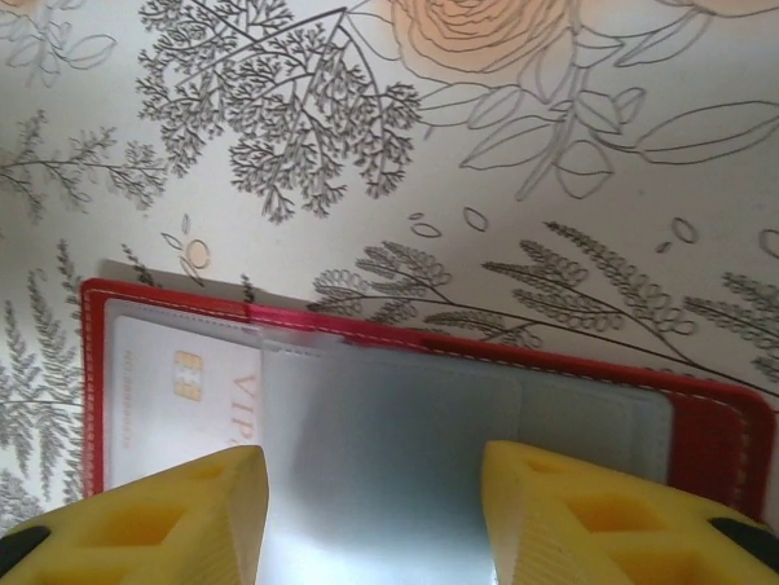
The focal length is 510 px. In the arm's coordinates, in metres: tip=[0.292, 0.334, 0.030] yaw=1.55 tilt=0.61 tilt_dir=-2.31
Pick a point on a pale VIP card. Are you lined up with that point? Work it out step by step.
Pale VIP card: at (170, 390)
Spot straight below the gripper: (400, 444)
Error right in the image ≈ -0.061 m
Error up in the image ≈ 0.006 m
Image right, in the arm's axes = (cos(yaw), sin(yaw)) = (cos(1.55), sin(1.55)) = (0.021, 1.000)
Image up, in the arm's axes = (-sin(yaw), cos(yaw)) = (-1.000, 0.021)
Move = error right × image right + error up × image up = -0.061 × (0.021, 1.000) + 0.006 × (-1.000, 0.021) = (-0.007, -0.061) m
Target = tip + move = (0.292, 0.334) + (-0.007, -0.061) = (0.285, 0.273) m
Length of the move = √((-0.007)² + (-0.061)²) = 0.061 m
Lined up (within 0.02 m)? 0.061 ≥ 0.02, so no
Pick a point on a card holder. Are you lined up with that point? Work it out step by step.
Card holder: at (717, 439)
Spot straight below the gripper: (400, 444)
Error right in the image ≈ 0.055 m
Error up in the image ≈ 0.009 m
Image right, in the arm's axes = (cos(yaw), sin(yaw)) = (cos(1.55), sin(1.55)) = (0.021, 1.000)
Image up, in the arm's axes = (-sin(yaw), cos(yaw)) = (-1.000, 0.021)
Move = error right × image right + error up × image up = 0.055 × (0.021, 1.000) + 0.009 × (-1.000, 0.021) = (-0.008, 0.055) m
Target = tip + move = (0.292, 0.334) + (-0.008, 0.055) = (0.284, 0.389) m
Length of the move = √((-0.008)² + 0.055²) = 0.056 m
Lined up (within 0.02 m)? 0.056 ≥ 0.02, so no
